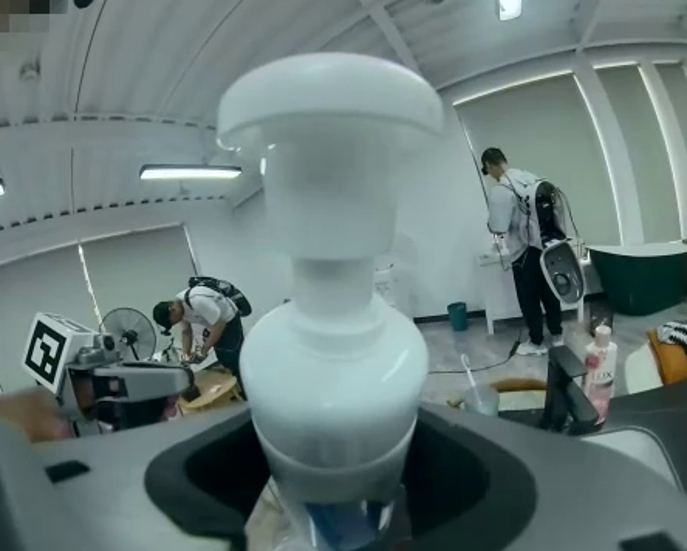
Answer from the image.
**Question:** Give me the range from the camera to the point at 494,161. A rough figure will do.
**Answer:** 150 centimetres

